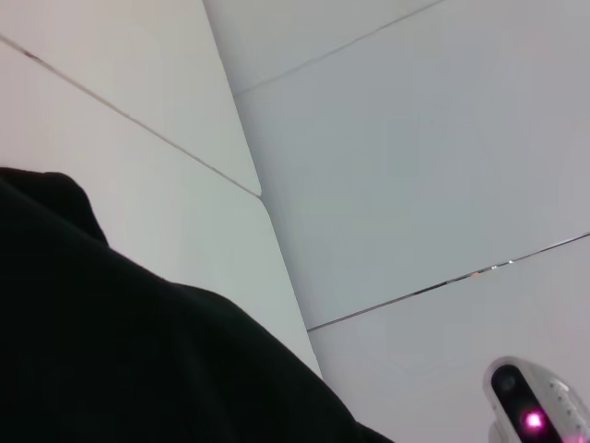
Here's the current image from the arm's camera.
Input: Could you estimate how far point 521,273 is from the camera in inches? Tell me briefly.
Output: Point 521,273 sits about 26.9 inches away.
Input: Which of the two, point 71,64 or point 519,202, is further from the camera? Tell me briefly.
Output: Point 519,202 is farther.
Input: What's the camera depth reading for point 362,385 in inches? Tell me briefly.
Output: The camera is 28.7 inches from point 362,385.
